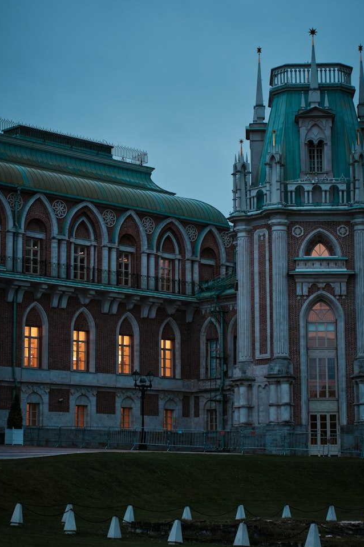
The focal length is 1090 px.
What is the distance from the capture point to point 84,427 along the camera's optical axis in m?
60.5

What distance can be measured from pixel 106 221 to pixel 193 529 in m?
40.1

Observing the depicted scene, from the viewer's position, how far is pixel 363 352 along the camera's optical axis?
56.7 m

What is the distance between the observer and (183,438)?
58285 mm

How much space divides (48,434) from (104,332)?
10.6 meters

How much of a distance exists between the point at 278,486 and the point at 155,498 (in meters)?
7.17

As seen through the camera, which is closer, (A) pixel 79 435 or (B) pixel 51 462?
(B) pixel 51 462

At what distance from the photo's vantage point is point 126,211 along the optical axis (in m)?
65.8

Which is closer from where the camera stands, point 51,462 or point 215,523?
point 215,523

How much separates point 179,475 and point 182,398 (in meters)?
28.4

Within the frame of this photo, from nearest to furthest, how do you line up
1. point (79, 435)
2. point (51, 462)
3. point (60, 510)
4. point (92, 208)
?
point (60, 510) → point (51, 462) → point (79, 435) → point (92, 208)

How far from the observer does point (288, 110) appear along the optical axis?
61368 millimetres

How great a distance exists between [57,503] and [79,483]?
9.29 ft

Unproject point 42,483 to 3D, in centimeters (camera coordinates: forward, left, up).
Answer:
(3287, 418, -628)

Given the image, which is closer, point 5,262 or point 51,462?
point 51,462

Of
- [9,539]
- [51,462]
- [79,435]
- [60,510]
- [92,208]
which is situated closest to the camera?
[9,539]

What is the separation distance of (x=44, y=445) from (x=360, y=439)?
1588cm

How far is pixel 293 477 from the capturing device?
42.6 metres

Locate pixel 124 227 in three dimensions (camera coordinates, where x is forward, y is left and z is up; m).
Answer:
(65.96, 3.46, 2.77)

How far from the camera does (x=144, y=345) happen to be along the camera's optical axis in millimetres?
65664

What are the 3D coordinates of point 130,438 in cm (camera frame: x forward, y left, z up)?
(5594, 264, -843)

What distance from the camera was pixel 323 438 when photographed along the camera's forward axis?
187 feet

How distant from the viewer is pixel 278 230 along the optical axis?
58.0m
